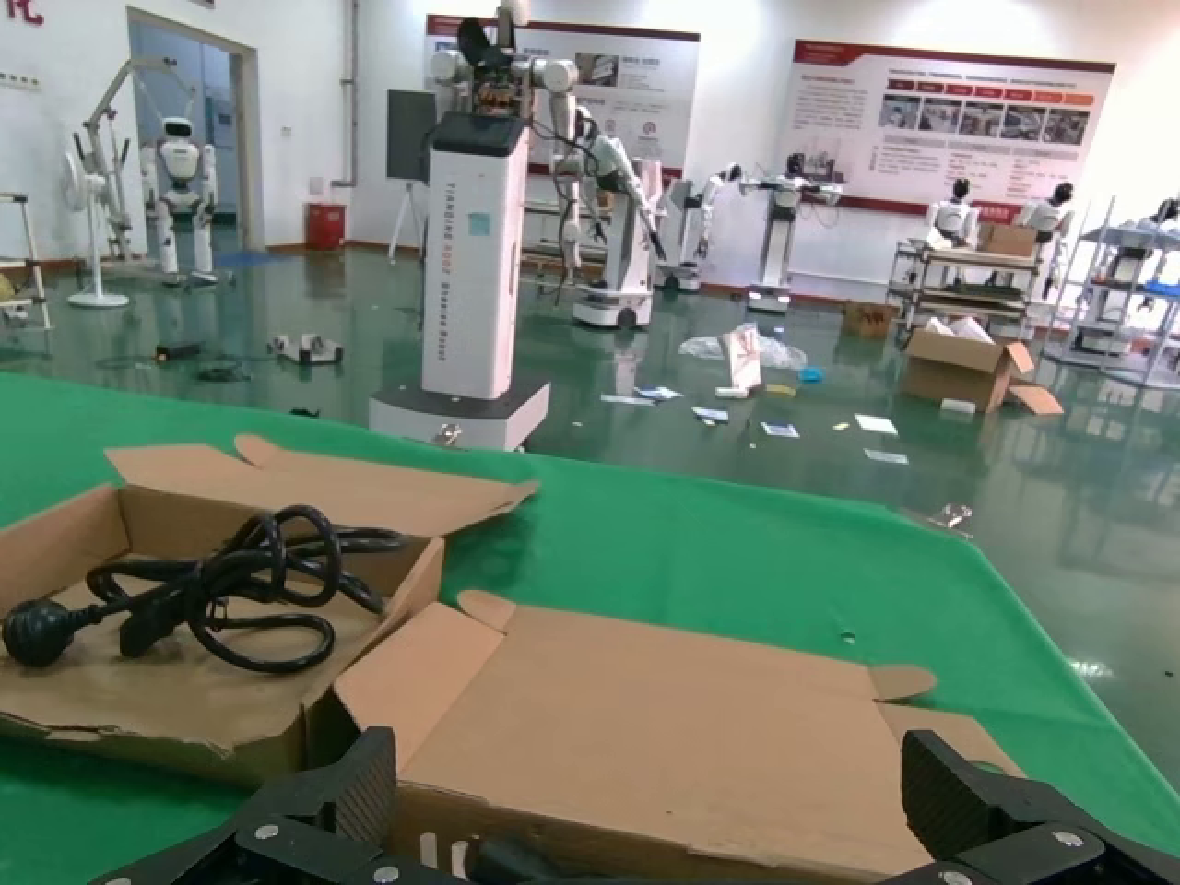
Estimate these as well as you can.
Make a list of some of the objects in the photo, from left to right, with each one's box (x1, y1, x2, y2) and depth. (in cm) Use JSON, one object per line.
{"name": "brown cardboard box", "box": [0, 437, 535, 785], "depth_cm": 38.4}
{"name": "metal shelf", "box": [0, 192, 52, 330], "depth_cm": 405.7}
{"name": "black power cable", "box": [2, 505, 404, 675], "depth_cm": 37.8}
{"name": "white standing fan", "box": [63, 151, 129, 308], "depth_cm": 478.1}
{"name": "white humanoid robot", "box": [140, 118, 218, 286], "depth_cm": 521.1}
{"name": "red box", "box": [306, 203, 347, 251], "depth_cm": 661.5}
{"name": "brown cardboard box", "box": [336, 592, 1016, 883], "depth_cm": 34.6}
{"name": "white humanoid robot", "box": [369, 4, 581, 450], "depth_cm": 249.8}
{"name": "wall poster", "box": [426, 15, 701, 177], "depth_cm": 636.7}
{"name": "white humanoid robot", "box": [559, 107, 666, 328], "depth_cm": 538.8}
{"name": "white humanoid robot", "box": [656, 162, 743, 293], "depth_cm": 654.7}
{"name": "clear plastic bag", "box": [678, 323, 808, 371], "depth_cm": 503.1}
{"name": "white humanoid robot", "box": [739, 153, 843, 313], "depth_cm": 662.8}
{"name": "wall poster", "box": [784, 41, 1115, 221], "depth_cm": 617.4}
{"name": "brown cardboard box", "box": [841, 301, 900, 339], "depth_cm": 629.1}
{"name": "brown cardboard box", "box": [902, 330, 1034, 413], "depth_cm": 443.8}
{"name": "white humanoid robot", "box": [926, 177, 979, 247], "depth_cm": 584.0}
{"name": "brown cardboard box", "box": [977, 223, 1038, 258], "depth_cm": 574.7}
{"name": "white humanoid robot", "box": [1014, 183, 1075, 299], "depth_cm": 558.4}

